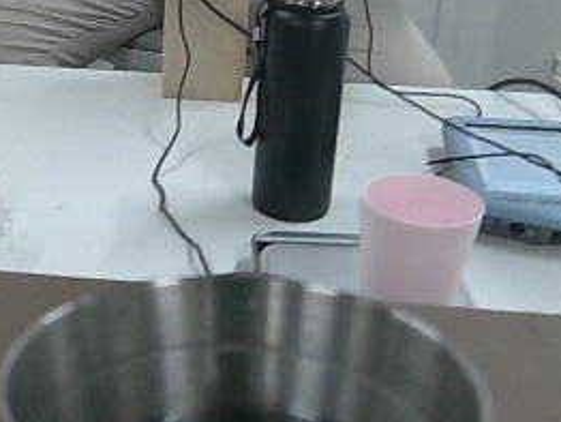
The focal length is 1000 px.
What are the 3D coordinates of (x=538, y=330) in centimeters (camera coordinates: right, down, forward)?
(13.4, 6.2, 55.7)

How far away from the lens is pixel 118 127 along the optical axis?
1051 mm

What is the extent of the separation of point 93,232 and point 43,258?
5.8 cm

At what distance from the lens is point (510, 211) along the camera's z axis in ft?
2.893

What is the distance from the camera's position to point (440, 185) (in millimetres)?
671

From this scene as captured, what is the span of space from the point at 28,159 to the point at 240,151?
0.215 m

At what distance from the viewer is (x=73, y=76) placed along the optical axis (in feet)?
3.903

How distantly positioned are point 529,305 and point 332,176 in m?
0.197

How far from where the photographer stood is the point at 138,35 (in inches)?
57.41

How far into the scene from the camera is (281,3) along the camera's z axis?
830mm

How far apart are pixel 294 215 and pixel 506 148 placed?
20.8 centimetres

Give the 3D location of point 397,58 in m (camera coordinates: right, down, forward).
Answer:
(0.149, -0.197, 1.313)

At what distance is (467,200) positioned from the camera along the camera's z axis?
0.656m

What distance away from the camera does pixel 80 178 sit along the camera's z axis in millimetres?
928

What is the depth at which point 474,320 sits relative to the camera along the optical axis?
562mm

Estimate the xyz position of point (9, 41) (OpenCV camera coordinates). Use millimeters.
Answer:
(-361, -226, 1293)
